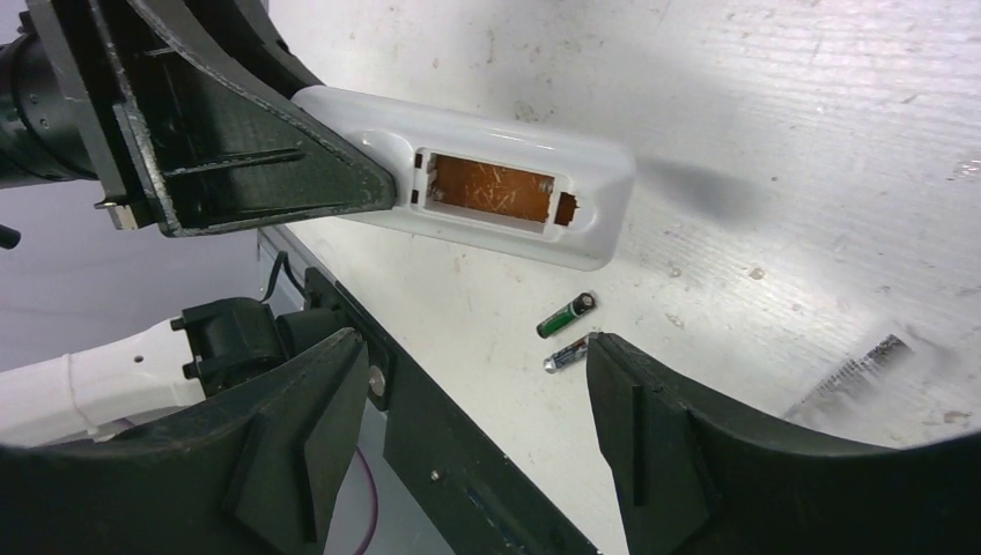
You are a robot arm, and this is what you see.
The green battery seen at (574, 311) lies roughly 0.138 metres from the fingertips.
